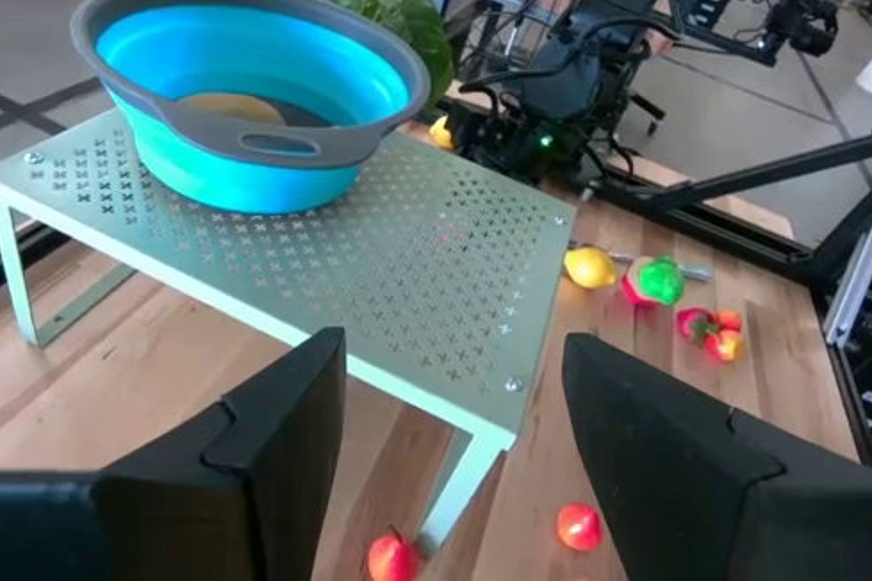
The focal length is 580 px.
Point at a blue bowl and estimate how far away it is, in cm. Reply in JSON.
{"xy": [177, 38], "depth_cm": 38.0}
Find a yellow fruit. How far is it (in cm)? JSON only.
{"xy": [589, 266], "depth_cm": 60.2}
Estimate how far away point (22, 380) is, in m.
0.391
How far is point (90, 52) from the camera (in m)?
0.279
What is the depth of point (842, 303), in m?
0.661
